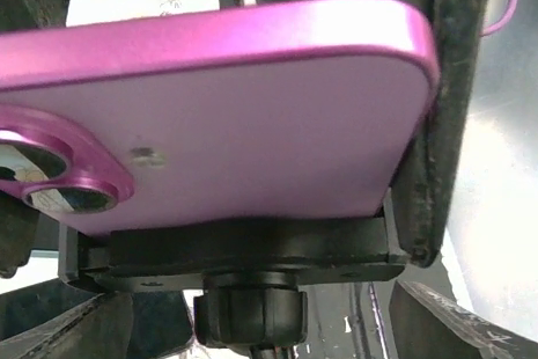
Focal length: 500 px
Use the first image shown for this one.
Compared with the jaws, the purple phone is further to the left in the image.
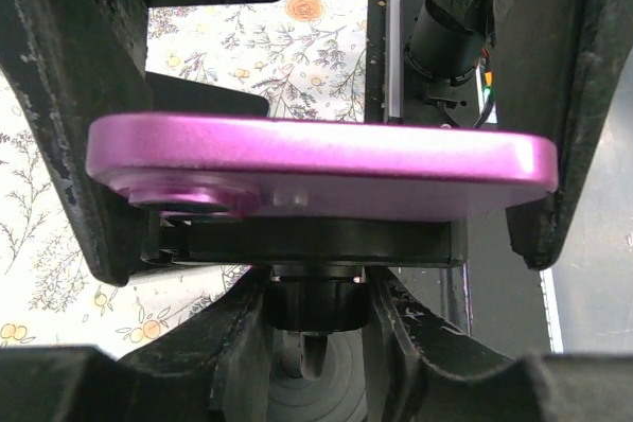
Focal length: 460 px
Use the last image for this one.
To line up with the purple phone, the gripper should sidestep left.
